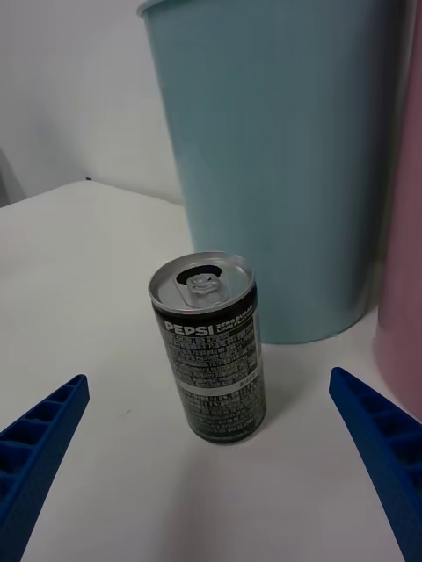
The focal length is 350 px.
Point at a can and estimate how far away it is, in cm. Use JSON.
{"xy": [211, 347], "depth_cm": 15.8}
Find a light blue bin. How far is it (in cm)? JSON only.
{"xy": [281, 158], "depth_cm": 18.5}
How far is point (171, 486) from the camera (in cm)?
18.7
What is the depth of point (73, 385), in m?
0.137
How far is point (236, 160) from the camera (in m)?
0.192
